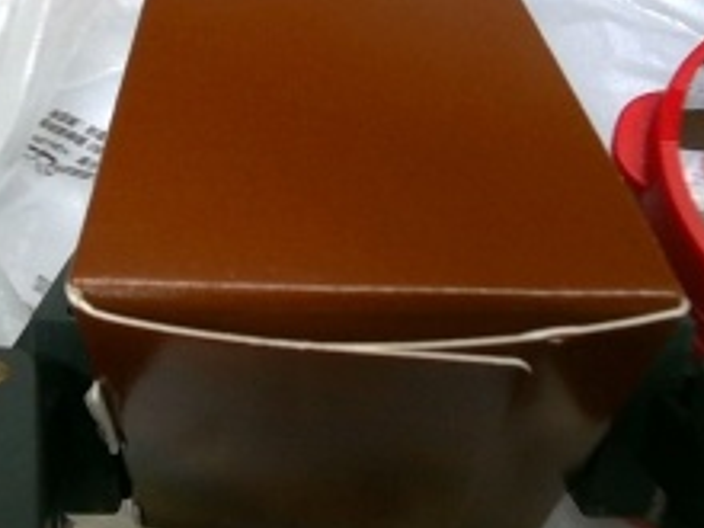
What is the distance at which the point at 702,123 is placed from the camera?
8.6 centimetres

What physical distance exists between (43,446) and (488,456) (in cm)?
4.4

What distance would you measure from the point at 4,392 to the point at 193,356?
0.84 inches

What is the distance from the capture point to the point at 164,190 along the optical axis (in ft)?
0.21

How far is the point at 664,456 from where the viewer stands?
7.6 cm

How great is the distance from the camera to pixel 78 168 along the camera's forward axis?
16.6 cm

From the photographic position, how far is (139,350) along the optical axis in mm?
59

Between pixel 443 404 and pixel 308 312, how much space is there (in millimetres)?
17

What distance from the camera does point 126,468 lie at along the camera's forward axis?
0.07m

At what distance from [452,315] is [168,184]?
0.096 feet

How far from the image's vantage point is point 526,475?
0.08m

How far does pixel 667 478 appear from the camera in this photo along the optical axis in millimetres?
76

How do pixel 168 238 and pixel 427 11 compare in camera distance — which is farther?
pixel 427 11

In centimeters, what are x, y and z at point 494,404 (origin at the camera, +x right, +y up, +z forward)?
(1.3, -1.3, 6.8)

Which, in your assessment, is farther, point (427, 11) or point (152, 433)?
point (427, 11)

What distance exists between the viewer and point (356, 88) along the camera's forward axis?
7.9cm

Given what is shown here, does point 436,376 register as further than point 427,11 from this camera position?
No

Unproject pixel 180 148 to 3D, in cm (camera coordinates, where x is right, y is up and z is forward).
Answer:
(-1.8, 1.2, 6.9)

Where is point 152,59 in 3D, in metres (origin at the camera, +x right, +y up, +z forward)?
(-0.024, 0.024, 0.080)
